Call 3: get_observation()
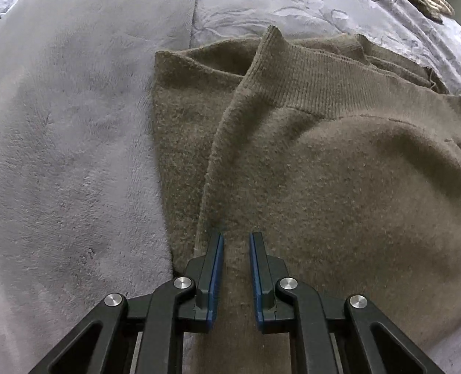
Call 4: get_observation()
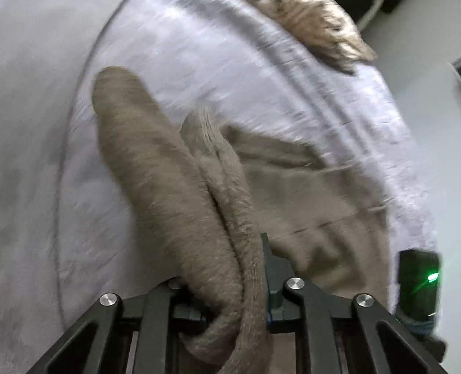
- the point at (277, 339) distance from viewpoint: 16 centimetres.
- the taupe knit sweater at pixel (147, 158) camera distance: 9 centimetres.
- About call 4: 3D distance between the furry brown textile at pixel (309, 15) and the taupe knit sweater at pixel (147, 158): 46 centimetres.
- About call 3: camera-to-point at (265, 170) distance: 13 centimetres.
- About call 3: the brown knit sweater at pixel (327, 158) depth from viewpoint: 13 centimetres.
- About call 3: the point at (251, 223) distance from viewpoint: 12 centimetres.
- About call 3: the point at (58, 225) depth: 11 centimetres.
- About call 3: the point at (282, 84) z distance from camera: 14 centimetres.
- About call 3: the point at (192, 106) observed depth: 14 centimetres.
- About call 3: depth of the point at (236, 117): 13 centimetres.
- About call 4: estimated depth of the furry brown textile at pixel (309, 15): 34 centimetres.
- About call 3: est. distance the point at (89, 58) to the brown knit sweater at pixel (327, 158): 19 centimetres.
